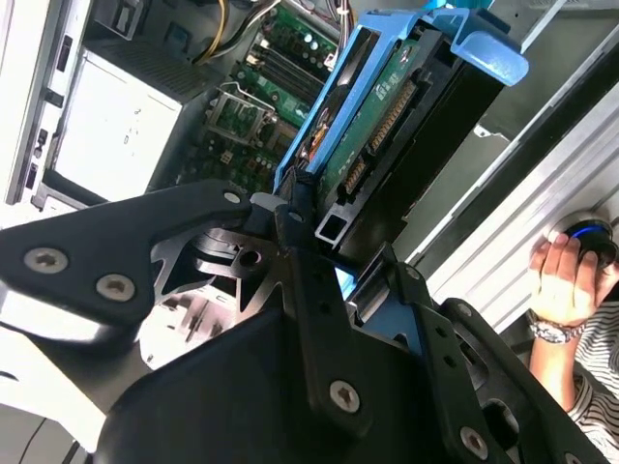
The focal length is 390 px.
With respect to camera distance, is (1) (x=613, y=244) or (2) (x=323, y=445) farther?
(1) (x=613, y=244)

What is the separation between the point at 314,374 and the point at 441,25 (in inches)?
4.23

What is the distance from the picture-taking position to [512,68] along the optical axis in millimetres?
102

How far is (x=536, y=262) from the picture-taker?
0.522 metres

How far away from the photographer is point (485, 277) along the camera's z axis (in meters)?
0.561

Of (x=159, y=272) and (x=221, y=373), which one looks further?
(x=159, y=272)

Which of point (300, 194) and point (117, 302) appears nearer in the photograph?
point (117, 302)

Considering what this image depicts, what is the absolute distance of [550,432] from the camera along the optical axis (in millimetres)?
82

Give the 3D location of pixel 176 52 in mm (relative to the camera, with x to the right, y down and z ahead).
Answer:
(-140, -189, 406)

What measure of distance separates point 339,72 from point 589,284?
17.76 inches

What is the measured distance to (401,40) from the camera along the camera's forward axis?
0.137 m

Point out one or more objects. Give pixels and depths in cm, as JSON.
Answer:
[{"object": "slatted table", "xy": [523, 203], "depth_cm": 50.1}]

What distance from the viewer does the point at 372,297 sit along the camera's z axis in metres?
0.126

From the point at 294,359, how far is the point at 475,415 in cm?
3.7

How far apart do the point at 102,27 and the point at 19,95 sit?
80mm

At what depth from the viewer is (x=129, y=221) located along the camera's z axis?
0.083 metres

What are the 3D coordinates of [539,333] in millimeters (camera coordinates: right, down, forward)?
(342, 154, 562)

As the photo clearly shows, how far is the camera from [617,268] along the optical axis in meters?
0.483
